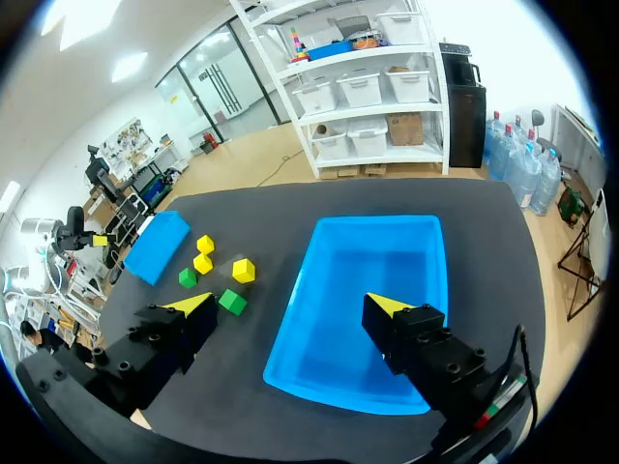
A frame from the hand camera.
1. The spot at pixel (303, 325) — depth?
0.23 m.
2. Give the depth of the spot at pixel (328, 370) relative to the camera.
About 0.21 m from the camera.
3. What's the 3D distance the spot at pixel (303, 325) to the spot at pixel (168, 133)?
About 5.24 m, straight-line.
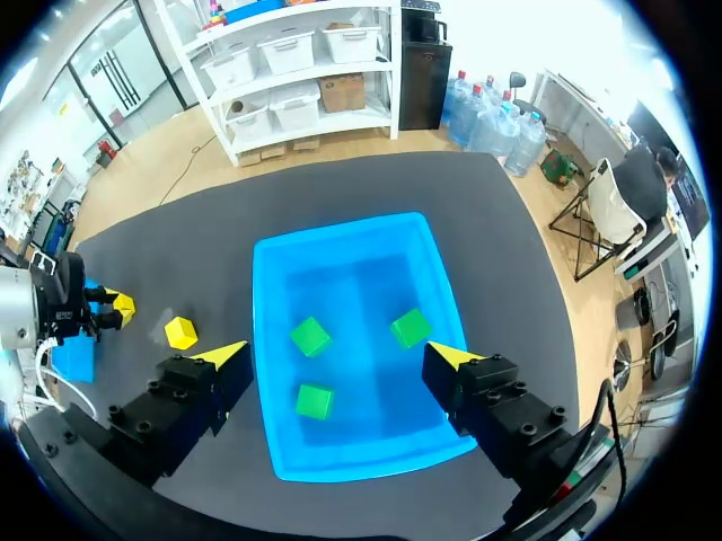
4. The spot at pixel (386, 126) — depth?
1.43 m.
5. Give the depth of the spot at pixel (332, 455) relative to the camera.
About 0.18 m from the camera.
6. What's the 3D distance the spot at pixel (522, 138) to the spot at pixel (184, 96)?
About 3.66 m, straight-line.
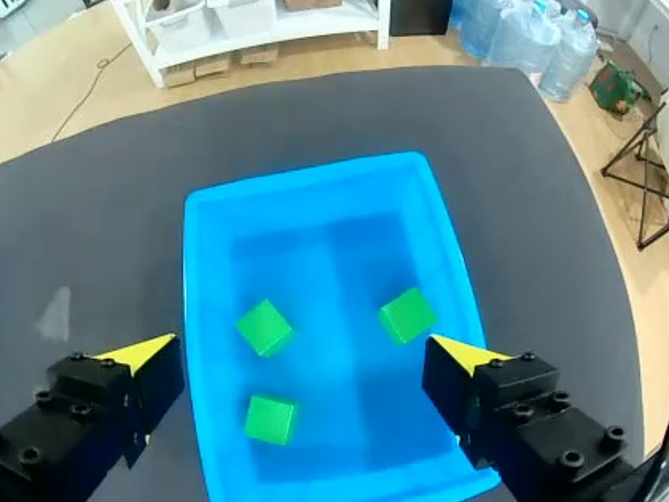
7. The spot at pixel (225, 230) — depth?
0.26 m.
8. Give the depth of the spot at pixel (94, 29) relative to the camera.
About 1.74 m from the camera.
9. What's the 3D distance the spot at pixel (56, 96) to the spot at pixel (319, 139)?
About 2.32 m, straight-line.
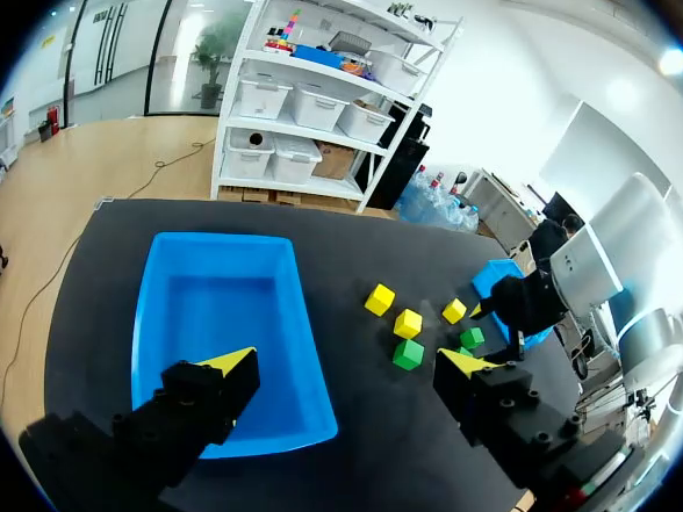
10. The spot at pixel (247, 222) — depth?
0.39 m.
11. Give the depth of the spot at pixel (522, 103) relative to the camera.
About 1.82 m from the camera.
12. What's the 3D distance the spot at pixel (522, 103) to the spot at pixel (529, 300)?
About 3.01 m, straight-line.
